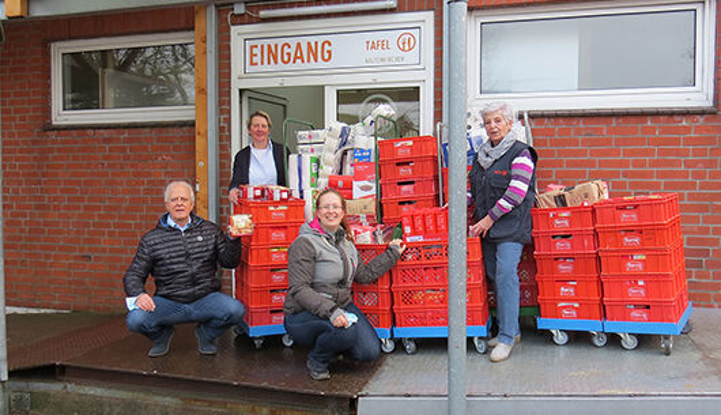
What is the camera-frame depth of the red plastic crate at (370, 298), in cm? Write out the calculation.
Edge pixels: (352, 296), (391, 296)
Real size across the line of sight ≈ 29.4 cm
Size in the image = 391 - 352 = 39 px
Focal length ≈ 620 px
Depth = focal length * real size / size in the image = 620 * 29.4 / 39 = 467.4 cm
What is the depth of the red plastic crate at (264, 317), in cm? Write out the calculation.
Edge pixels: (245, 317), (283, 317)
Real size across the line of sight ≈ 30.4 cm
Size in the image = 283 - 245 = 38 px
Depth = focal length * real size / size in the image = 620 * 30.4 / 38 = 496.0 cm
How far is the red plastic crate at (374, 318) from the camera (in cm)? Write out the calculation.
Edge pixels: (360, 310), (392, 312)
Real size across the line of sight ≈ 24.2 cm
Size in the image = sqrt((392 - 360)^2 + (312 - 310)^2) = 32 px
Depth = focal length * real size / size in the image = 620 * 24.2 / 32 = 468.9 cm
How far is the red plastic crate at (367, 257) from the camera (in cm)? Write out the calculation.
Edge pixels: (371, 244), (371, 290)
Real size across the line of sight ≈ 34.4 cm
Size in the image = 290 - 244 = 46 px
Depth = focal length * real size / size in the image = 620 * 34.4 / 46 = 463.7 cm
